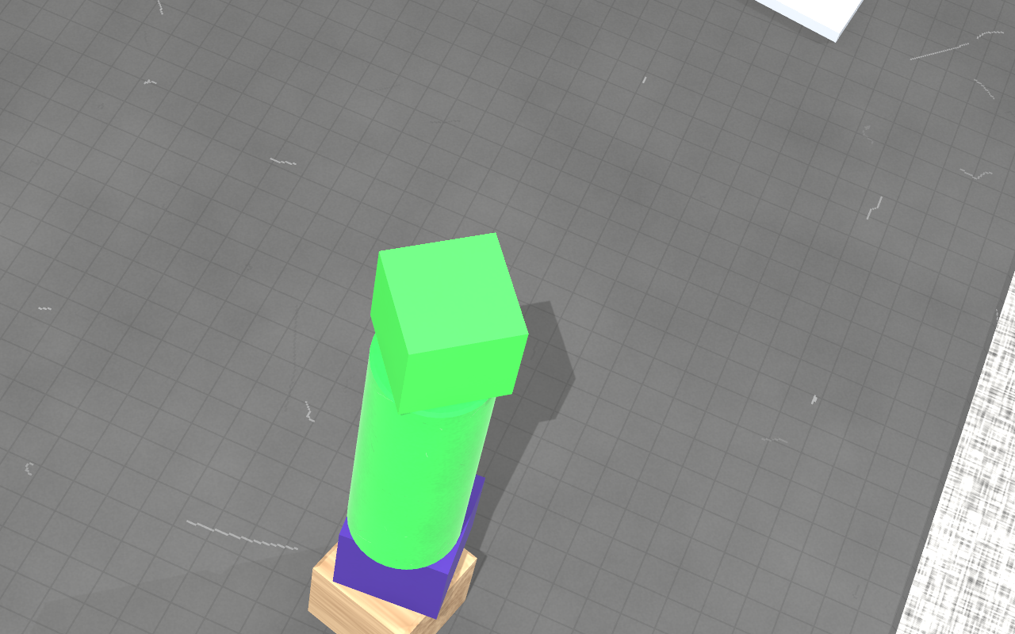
1. i need the depth for the block at <447, 322>
Options: 0.218 m | 0.390 m
0.390 m
2. Let me know the depth of pixel <398, 393>.
Options: 0.188 m | 0.402 m
0.402 m
3. is pixel <385, 344> more distant from the lens than pixel <484, 527>
Options: Yes | No
No
4. In terms of distance to the camera, which is greater: pixel <836, 11> or pixel <355, 544>?
Options: pixel <836, 11> | pixel <355, 544>
pixel <836, 11>
5. If I'm looking through this camera, how far away is pixel <434, 479>?
Options: 0.230 m | 0.065 m | 0.433 m | 0.123 m
0.433 m
6. So how far away from us is pixel <377, 497> in this picture?
Options: 0.677 m | 0.447 m
0.447 m
